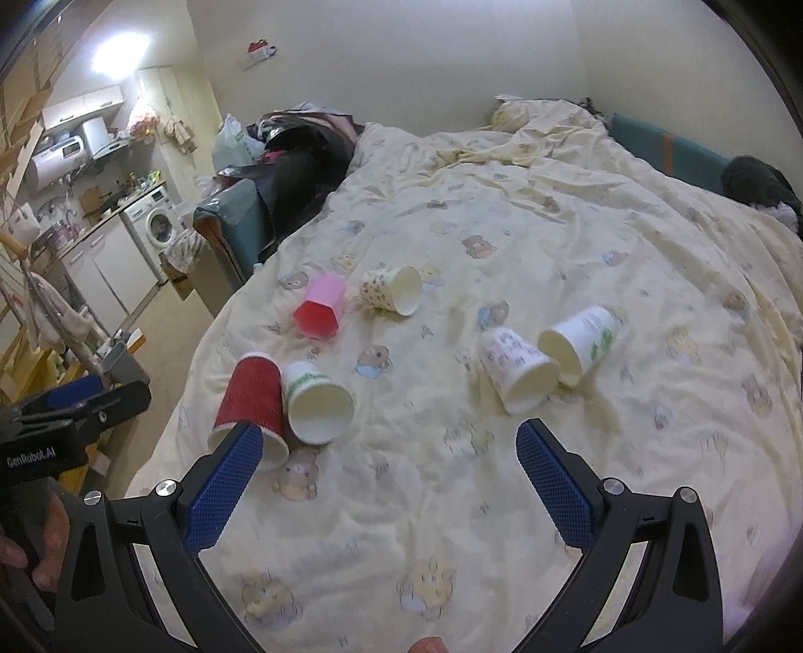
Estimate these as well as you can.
Could a parallel gripper set to 11 centimetres close around the pink cup?
(A) No
(B) Yes
B
What's nearer the camera in this picture, the cream cartoon-print bedspread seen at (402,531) or the pink cup?
(A) the cream cartoon-print bedspread
(B) the pink cup
A
What's the straight distance from the cream cartoon-print bedspread seen at (402,531) over to the washing machine seen at (151,218)?
(A) 301.0 centimetres
(B) 156.2 centimetres
A
what depth is the washing machine at
(A) 200.3 centimetres
(B) 433.4 centimetres
(C) 92.6 centimetres
(D) 42.8 centimetres
A
